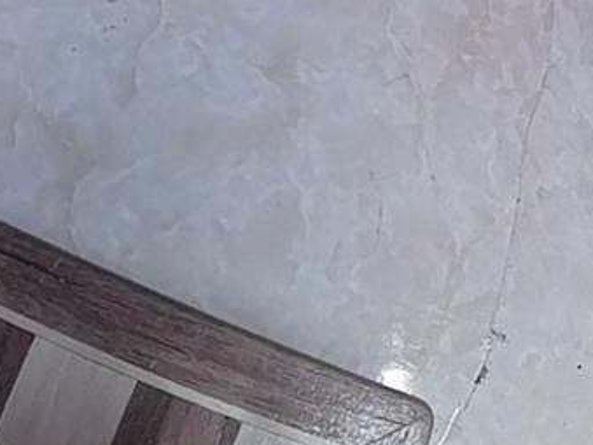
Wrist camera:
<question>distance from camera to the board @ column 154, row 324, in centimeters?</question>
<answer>about 15.9 centimeters</answer>
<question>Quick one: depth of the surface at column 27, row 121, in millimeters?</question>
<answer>about 192 millimeters</answer>
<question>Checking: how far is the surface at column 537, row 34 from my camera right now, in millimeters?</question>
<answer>about 271 millimeters</answer>
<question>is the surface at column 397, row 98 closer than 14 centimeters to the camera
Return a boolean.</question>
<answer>false</answer>
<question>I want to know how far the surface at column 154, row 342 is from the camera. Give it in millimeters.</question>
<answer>about 158 millimeters</answer>
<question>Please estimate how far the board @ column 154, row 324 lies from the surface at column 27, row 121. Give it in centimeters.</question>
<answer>about 8.7 centimeters</answer>
